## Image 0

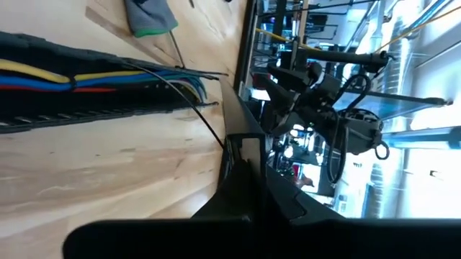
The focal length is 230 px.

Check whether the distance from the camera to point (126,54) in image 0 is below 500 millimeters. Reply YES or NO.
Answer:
YES
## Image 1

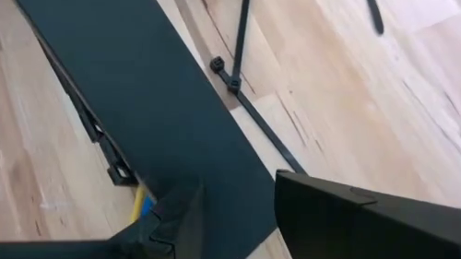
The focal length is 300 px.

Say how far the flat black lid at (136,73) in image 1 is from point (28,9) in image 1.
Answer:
46 millimeters
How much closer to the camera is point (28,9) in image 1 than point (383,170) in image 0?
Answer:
3715 millimeters
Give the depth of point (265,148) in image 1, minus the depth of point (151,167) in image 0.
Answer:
-155 millimeters
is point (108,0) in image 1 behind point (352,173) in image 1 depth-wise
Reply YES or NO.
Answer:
NO
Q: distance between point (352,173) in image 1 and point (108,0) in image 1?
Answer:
158 millimeters
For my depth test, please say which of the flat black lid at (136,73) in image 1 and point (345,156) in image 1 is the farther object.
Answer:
Point (345,156) in image 1
